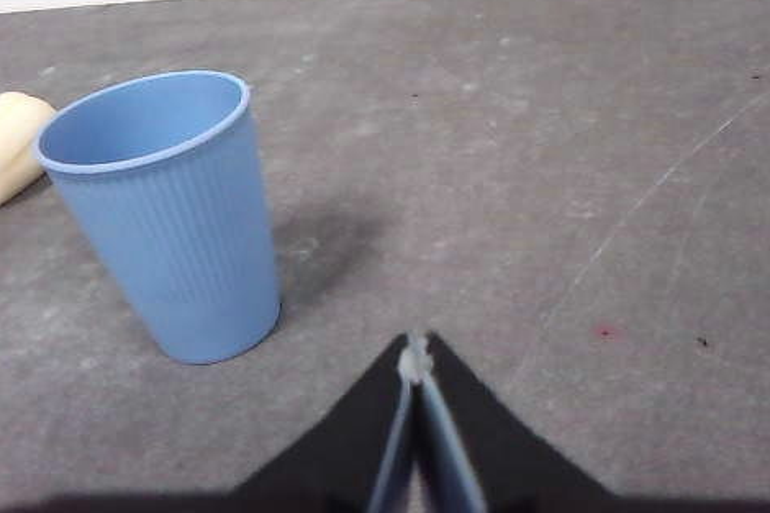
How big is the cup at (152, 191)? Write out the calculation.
True size ≈ 11.9 cm
Edges: (135, 81), (179, 359)
Apparent size = √((179 - 135)² + (359 - 81)²) = 281 px
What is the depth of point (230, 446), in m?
0.28
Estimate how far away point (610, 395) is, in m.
0.28
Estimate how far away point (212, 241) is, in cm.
28.3
